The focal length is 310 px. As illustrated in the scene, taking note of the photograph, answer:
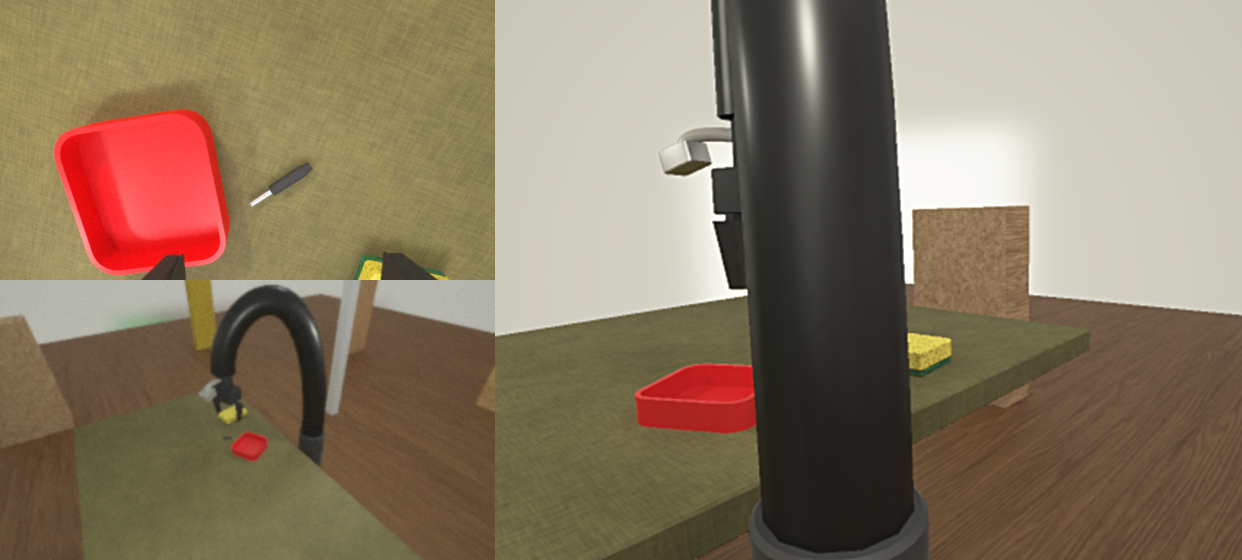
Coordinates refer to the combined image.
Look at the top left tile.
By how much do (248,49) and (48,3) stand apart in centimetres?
12.7

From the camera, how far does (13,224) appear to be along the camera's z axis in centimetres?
24.0

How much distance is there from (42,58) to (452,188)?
0.950ft

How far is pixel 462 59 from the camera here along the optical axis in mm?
197

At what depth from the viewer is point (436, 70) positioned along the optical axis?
0.199 meters

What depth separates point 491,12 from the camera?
191mm

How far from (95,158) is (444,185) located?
0.244 meters

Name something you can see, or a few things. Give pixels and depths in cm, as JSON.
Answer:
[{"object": "tray", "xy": [145, 190], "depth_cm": 22.5}, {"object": "plug", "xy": [284, 183], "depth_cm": 21.2}]

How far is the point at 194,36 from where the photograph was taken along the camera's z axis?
0.671ft

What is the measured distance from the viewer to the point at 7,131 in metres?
0.225

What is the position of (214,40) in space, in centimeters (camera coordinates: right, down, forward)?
(-2.0, -6.2, 20.4)

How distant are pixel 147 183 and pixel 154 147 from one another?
0.090 feet

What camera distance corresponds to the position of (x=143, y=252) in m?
0.236

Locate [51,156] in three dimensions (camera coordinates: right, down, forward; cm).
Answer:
(-13.8, 1.2, 22.7)

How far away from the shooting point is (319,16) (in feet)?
0.648
